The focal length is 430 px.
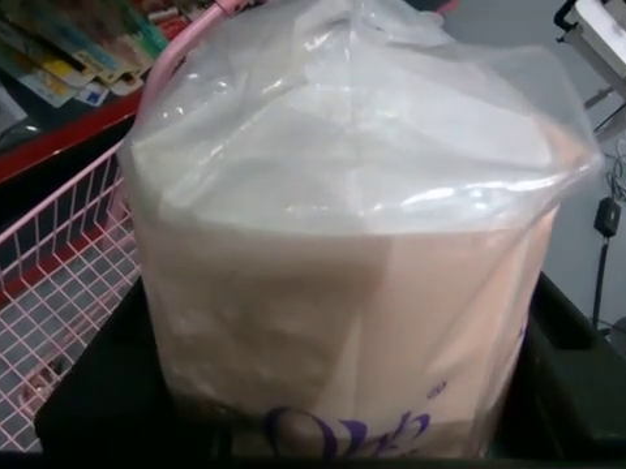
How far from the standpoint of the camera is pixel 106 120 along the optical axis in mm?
782

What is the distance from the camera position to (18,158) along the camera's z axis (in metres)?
0.688

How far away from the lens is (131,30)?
0.820 meters

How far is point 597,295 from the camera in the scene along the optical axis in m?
1.848

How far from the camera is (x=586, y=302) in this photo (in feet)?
5.977

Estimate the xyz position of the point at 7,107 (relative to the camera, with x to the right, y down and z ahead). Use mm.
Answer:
(-501, -209, 676)

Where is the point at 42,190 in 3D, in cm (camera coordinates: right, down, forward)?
(-50.6, -8.2, 77.5)

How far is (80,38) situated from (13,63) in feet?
0.404

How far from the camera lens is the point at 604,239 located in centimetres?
197.6

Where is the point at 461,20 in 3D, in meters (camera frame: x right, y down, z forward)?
(0.716, -1.044, 2.087)

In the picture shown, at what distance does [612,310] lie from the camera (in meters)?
1.889

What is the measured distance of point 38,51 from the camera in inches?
28.82

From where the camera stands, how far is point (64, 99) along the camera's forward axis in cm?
73.3
